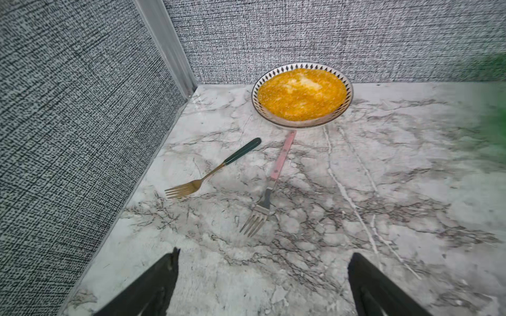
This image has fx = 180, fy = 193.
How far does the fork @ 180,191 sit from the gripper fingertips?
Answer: approx 25.3 cm
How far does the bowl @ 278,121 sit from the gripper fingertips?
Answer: approx 28.2 cm
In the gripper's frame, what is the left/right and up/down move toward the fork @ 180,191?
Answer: left 13.7 cm / down 9.6 cm
